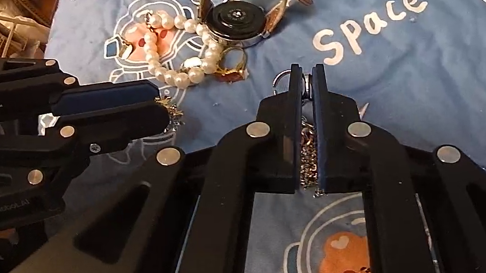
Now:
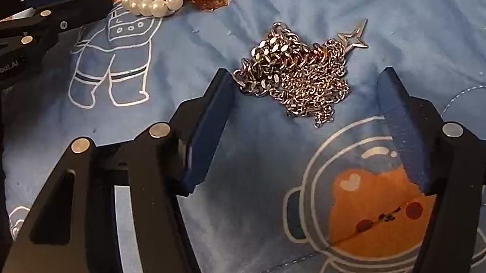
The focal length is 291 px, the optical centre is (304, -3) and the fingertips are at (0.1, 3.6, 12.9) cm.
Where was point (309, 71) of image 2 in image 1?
[313, 150]
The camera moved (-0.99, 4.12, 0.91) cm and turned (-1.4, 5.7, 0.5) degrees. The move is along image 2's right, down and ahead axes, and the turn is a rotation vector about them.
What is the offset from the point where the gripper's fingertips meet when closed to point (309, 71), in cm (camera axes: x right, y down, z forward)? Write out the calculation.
Same point in image 1: (313, 150)
Lens distortion: too large to triangulate
Depth by eye ≈ 12.3 cm
Right of the camera = (x - centre x) × depth / focal length = (309 - 304) × 12.3 / 291 = 0.2 cm
Down from the camera = (y - centre y) × depth / focal length = (71 - (-3)) × 12.3 / 291 = 3.1 cm
Offset = (right, down, depth) - fingertips = (0.2, 3.1, 12.3) - (0.1, 3.6, 12.9) = (0.1, -0.5, -0.6) cm
If I closed now, would that point be between the fingertips? yes
